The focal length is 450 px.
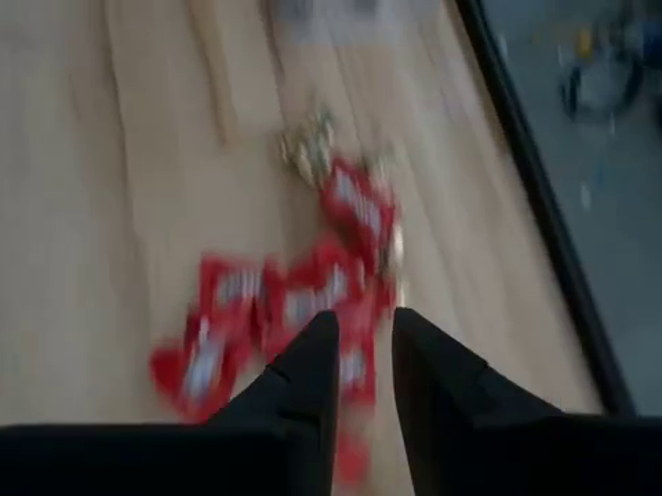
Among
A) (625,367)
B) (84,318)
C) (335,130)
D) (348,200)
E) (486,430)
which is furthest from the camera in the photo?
(625,367)

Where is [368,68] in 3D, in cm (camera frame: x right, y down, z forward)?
(3.8, -18.3, 45.9)

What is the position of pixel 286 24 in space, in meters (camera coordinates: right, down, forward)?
(-0.044, -0.219, 0.436)

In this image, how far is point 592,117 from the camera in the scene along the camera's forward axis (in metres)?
2.00

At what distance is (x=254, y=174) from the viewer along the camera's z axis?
0.38 meters

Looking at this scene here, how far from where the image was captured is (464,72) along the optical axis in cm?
50.8

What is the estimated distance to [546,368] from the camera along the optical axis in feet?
1.40

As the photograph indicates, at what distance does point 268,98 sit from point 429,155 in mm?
168

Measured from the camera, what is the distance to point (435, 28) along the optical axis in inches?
20.21

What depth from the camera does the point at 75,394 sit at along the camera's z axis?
0.28 meters

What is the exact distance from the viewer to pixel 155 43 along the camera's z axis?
37.7cm

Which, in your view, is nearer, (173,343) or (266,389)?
(266,389)

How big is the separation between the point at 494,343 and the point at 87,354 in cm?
33.3

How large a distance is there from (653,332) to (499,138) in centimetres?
166.8

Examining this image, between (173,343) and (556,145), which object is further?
(556,145)

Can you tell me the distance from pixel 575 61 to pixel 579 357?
2.09 meters

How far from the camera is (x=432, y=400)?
7.5 cm

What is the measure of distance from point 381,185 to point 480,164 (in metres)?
0.13

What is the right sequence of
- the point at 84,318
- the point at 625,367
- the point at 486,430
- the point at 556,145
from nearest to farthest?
1. the point at 486,430
2. the point at 84,318
3. the point at 625,367
4. the point at 556,145

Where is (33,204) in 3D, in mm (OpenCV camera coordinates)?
(-209, -31, 305)

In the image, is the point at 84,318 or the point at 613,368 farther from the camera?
the point at 613,368

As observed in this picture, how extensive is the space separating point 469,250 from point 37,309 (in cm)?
36.0

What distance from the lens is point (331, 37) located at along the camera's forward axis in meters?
0.45
